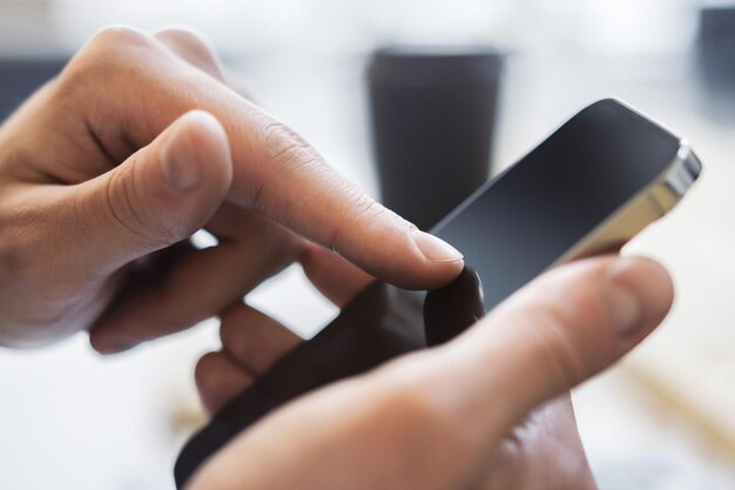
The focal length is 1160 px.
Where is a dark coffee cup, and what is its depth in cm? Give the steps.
Pixel: (433, 125)
Endpoints: (422, 228), (445, 47)
Size in pixels = √((445 − 422)² + (228 − 47)²) = 182 px
Real size ≈ 11.0 cm
Distance = focal length × real size ÷ size in pixels = 1160 × 11.0 ÷ 182 = 70.1 cm
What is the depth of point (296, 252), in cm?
54.9
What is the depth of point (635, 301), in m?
0.340
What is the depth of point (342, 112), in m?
0.886
